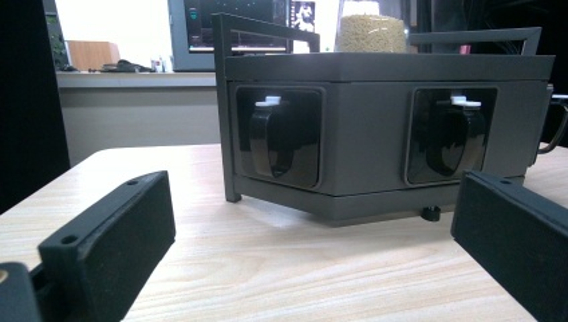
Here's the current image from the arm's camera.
Of the surface at (444, 295) and the box at (315, 201), the more distant from the viewpoint is the box at (315, 201).
Between the box at (315, 201) and the surface at (450, 299), the distance is 5 in.
Between the surface at (26, 120) and the surface at (327, 298), the greater distance from the camera belongs to the surface at (26, 120).
The distance from the surface at (26, 120) to the surface at (118, 219) is 54 in.
